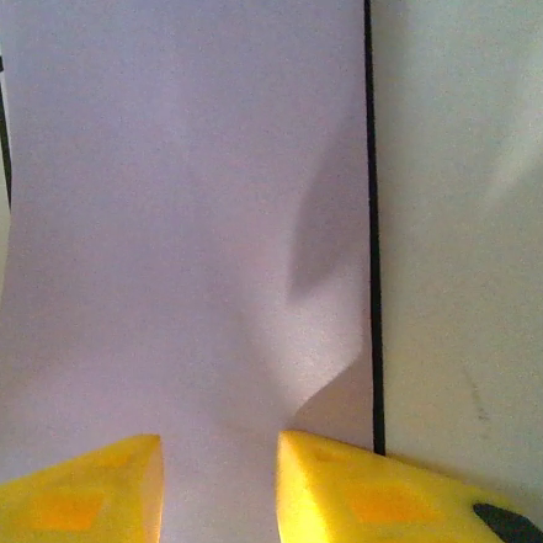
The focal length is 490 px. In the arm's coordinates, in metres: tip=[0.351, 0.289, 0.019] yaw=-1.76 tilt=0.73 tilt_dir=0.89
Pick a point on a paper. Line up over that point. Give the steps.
Paper: at (186, 298)
Where the gripper would land: (243, 442)
Error right in the image ≈ -0.014 m
Error up in the image ≈ 0.029 m
Image right, in the arm's axes = (cos(yaw), sin(yaw)) = (cos(-1.76), sin(-1.76)) = (-0.188, -0.982)
Image up, in the arm's axes = (-sin(yaw), cos(yaw)) = (0.982, -0.188)
Move = error right × image right + error up × image up = -0.014 × (-0.188, -0.982) + 0.029 × (0.982, -0.188) = (0.031, 0.008) m
New position = tip + move = (0.351, 0.289) + (0.031, 0.008) = (0.382, 0.297) m
Distance to move = √(0.031² + 0.008²) = 0.032 m
Lined up already (within 0.02 m)? 0.032 ≥ 0.02, so no
